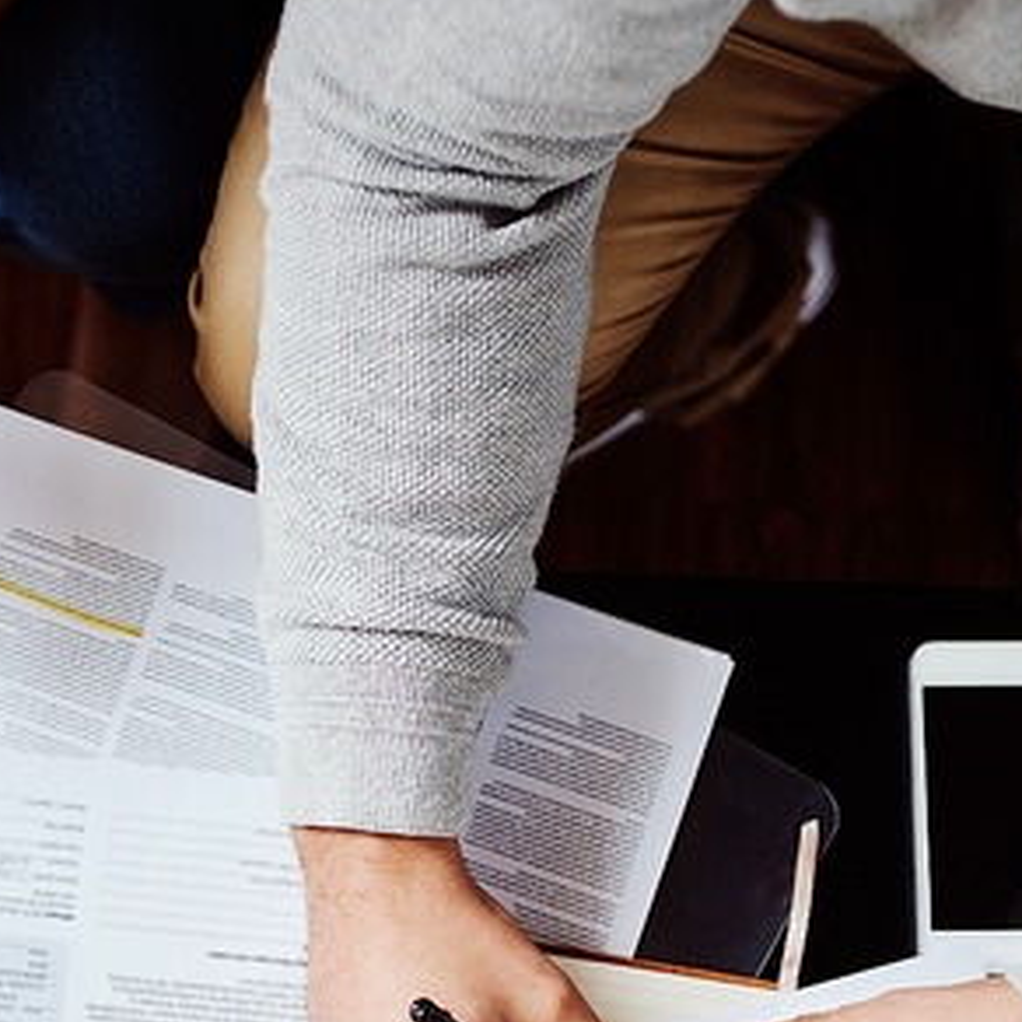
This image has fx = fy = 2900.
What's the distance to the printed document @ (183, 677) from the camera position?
1.074 m
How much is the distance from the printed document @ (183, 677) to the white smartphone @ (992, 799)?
0.300 m
